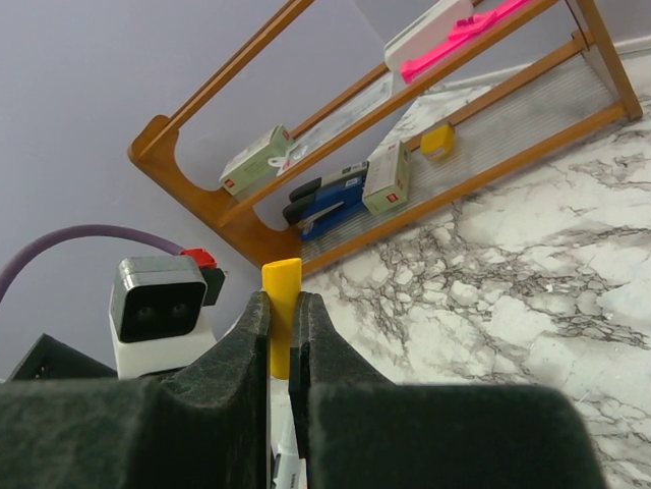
| pixel (268, 218) → the yellow cap at (281, 286) length (cm) | 57.7 |
| pixel (405, 154) or the yellow cap at (281, 286) in front | yellow cap at (281, 286) |
| pixel (569, 376) depth value (cm) | 32.6 |
